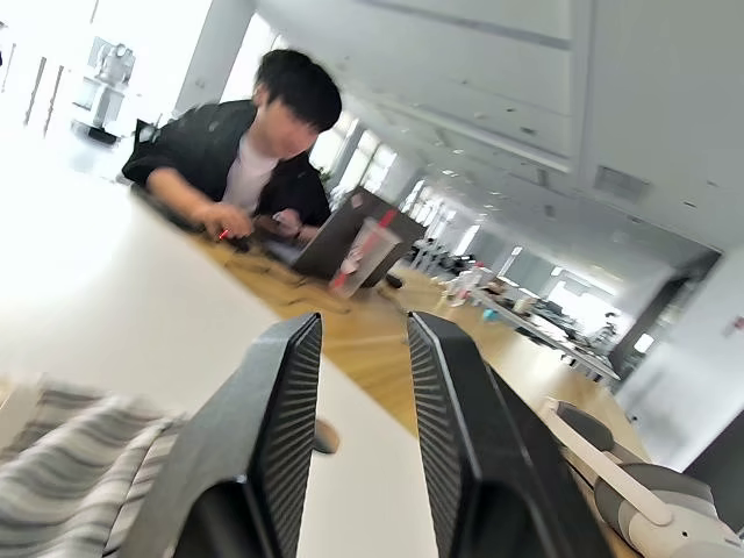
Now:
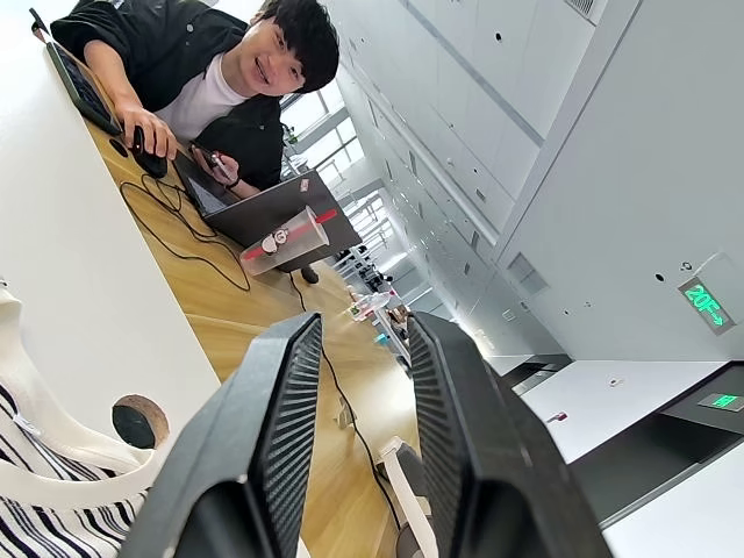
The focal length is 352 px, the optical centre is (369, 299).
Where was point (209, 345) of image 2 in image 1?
[342, 363]
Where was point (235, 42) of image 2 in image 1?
[250, 119]
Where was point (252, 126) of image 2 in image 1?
[293, 178]
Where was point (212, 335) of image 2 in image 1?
[340, 355]
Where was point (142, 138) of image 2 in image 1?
[221, 229]
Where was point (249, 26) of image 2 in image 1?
[254, 101]
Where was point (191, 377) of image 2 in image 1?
[337, 392]
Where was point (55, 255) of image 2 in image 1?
[202, 332]
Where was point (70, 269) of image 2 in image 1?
[217, 339]
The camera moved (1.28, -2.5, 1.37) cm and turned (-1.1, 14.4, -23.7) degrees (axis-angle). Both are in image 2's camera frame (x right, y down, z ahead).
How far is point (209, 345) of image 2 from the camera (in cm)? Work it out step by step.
Same point in image 1: (342, 363)
Lens distortion: small
Without the rotation = (342, 363) rotated by (1.1, -14.4, 23.7) degrees = (228, 324)
Shift in y = 324 - 345 = -21 px
Pixels from centre = 324 - 299 = 25 px
Depth = (focal length · move down - pixels from centre · move ahead) / shift = (352 · (-2.5) - 25 · 1.37) / (-21) = (-880 - 34.25) / (-21) = -914.25 / (-21) = 43.5 cm
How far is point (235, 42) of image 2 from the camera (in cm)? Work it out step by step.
Same point in image 1: (250, 119)
Lens distortion: small
Without the rotation = (250, 119) rotated by (1.1, -14.4, 23.7) degrees = (239, 37)
Shift in y = 37 - 42 = -5 px, too small to triangulate
Estimated depth ≈ 82.3 cm
